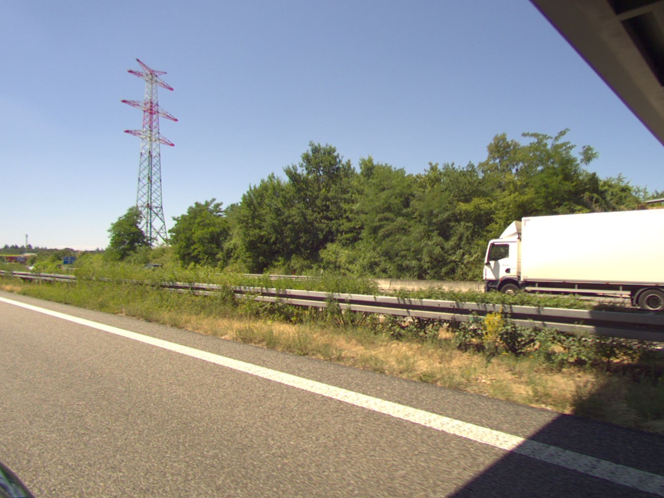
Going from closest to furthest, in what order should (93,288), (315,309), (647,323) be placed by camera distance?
(647,323), (315,309), (93,288)

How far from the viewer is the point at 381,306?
791 centimetres

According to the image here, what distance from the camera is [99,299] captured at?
14.1 meters

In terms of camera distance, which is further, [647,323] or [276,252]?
[276,252]

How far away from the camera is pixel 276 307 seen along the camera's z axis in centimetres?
1052

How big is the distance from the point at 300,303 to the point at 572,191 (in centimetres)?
2934

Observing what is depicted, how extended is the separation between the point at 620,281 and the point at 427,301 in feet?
39.1

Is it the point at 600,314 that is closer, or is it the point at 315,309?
the point at 600,314

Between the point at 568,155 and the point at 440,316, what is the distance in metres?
27.8

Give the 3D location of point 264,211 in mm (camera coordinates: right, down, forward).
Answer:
(-6979, -3858, 48566)

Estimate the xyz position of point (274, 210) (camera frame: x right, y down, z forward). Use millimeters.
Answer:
(-5717, -3818, 46428)

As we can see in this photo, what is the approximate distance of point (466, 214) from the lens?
33.9 meters

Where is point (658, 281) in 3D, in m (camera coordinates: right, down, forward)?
(10.96, 1.06, 14.50)

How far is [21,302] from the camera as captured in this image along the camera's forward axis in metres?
17.5

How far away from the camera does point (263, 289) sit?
10439mm

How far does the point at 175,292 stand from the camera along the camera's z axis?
1316 cm

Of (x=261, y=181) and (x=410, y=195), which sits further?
(x=261, y=181)

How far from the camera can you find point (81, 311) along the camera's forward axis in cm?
1373

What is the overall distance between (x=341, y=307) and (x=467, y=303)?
2.68m

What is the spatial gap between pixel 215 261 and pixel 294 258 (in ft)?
51.5

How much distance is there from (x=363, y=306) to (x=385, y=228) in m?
29.3

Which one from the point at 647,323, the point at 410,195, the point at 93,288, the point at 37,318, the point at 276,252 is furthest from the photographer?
the point at 276,252

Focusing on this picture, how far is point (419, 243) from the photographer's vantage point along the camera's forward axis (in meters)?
34.9
